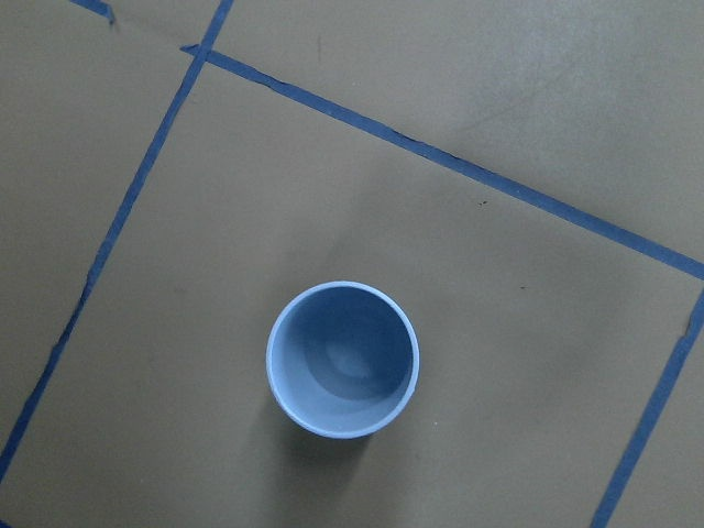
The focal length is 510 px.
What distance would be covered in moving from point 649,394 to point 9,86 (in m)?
0.53

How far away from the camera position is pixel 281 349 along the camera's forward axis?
0.28 meters

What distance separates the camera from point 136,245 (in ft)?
1.27

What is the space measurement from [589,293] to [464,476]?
0.15 m

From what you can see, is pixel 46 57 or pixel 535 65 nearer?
pixel 535 65

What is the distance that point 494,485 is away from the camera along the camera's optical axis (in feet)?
1.13

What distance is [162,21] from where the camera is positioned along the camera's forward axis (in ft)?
1.31

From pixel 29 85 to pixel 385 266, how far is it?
32.3 cm

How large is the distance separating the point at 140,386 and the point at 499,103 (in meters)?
0.34

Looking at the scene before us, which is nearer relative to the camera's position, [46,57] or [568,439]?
[568,439]

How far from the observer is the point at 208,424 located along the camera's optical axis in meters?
0.37

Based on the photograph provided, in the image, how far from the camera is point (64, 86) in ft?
1.33

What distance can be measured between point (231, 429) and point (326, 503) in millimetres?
85

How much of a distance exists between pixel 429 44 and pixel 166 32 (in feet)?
0.67

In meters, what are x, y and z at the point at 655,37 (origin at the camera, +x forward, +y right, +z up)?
(0.351, 0.209, 0.156)

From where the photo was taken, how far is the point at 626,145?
349mm

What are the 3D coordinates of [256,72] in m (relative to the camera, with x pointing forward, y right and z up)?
(0.386, -0.073, 0.144)

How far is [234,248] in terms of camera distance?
37.9 cm

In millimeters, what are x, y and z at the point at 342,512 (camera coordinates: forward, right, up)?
(357, -8, -176)

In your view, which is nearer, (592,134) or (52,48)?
(592,134)

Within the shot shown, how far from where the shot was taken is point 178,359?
1.243 feet
